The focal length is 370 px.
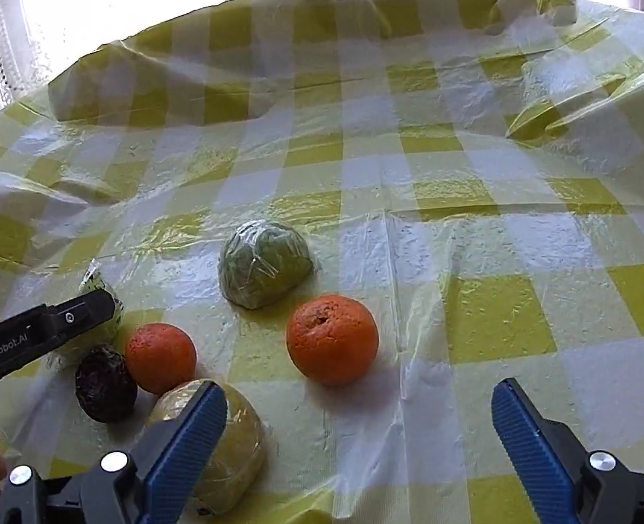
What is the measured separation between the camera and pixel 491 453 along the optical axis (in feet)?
0.409

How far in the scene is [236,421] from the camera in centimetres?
14.1

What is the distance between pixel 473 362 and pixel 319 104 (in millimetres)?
344

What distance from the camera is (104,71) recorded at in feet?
1.364

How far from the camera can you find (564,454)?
0.206ft

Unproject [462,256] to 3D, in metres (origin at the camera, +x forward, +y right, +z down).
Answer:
(0.211, 0.083, -0.004)

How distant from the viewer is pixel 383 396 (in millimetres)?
155

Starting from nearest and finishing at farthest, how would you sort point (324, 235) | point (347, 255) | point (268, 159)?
point (347, 255)
point (324, 235)
point (268, 159)

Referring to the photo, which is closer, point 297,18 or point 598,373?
point 598,373

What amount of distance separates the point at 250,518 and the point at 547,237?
0.764 ft

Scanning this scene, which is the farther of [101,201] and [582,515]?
[101,201]

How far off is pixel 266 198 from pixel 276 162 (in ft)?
0.228

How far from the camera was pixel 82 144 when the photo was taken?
0.402 m

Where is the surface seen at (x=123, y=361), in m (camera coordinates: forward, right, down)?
(0.170, -0.105, 0.049)

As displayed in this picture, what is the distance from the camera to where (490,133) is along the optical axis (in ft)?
1.091

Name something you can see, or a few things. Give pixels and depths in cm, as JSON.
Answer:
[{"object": "checked table", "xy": [570, 261], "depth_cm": 19.1}, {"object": "dark purple ball", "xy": [107, 383], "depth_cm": 16.1}, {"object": "small wrapped green half-ball", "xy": [265, 264], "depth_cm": 19.8}]

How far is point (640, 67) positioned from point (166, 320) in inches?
17.67

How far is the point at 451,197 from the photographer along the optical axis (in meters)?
0.260
